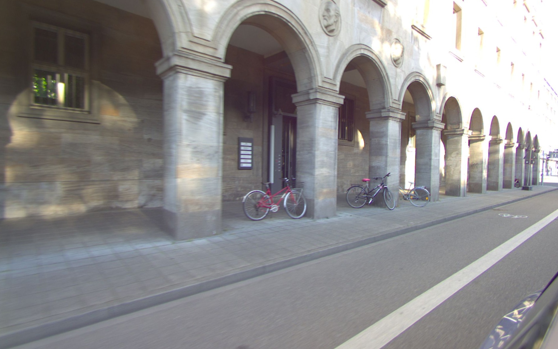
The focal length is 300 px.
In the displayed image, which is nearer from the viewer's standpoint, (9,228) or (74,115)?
(9,228)

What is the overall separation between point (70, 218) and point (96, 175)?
1.27 m

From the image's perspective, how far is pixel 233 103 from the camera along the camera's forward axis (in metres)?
9.90

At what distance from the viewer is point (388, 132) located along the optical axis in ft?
32.8

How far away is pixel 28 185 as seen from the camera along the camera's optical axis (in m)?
6.47

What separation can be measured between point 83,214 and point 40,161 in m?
1.45

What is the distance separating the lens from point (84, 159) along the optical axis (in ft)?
23.5

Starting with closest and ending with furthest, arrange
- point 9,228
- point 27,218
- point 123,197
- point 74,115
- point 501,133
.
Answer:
1. point 9,228
2. point 27,218
3. point 74,115
4. point 123,197
5. point 501,133

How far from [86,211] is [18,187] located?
55.1 inches

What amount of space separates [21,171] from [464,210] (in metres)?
12.4

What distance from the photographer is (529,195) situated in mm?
16919

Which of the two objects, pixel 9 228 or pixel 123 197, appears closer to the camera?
pixel 9 228

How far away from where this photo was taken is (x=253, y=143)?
33.9ft

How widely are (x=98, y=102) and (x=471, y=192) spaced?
1805 cm

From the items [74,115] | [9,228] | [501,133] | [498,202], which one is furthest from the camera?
[501,133]

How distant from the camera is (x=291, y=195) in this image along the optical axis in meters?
7.62

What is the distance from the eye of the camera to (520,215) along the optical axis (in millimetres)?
9734

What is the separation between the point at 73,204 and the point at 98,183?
69 cm

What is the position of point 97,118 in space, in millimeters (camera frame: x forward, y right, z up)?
(7273, -4504, 1333)

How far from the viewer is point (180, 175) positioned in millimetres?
5221

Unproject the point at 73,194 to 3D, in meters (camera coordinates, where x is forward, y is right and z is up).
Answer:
(7.05, -4.92, -0.47)

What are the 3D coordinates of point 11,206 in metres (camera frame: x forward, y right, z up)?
(6.31, -5.75, -0.67)

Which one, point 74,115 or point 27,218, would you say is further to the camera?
point 74,115
